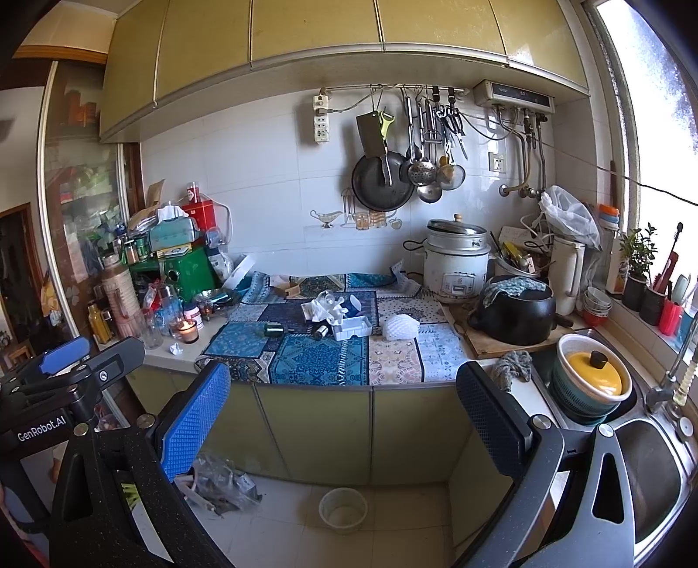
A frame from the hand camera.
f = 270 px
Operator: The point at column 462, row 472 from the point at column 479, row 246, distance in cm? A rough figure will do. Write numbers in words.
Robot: Eighty centimetres.
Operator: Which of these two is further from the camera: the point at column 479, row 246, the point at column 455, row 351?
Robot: The point at column 479, row 246.
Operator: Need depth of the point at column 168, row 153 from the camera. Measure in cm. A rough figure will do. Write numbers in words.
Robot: Ninety-seven centimetres.
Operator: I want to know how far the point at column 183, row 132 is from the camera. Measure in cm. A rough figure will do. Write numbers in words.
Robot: Ninety-three centimetres.
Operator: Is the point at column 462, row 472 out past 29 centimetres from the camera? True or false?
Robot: True.
